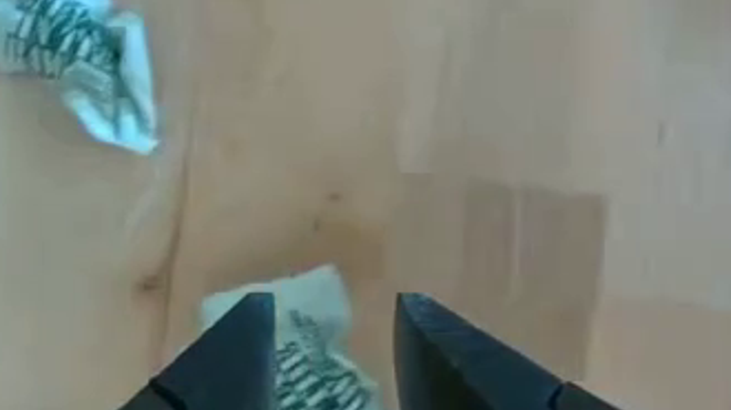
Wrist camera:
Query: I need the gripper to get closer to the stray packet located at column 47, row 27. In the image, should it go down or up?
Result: Up.
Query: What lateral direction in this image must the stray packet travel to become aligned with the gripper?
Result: Right.
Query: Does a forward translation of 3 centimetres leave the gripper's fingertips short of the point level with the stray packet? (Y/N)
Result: Y.
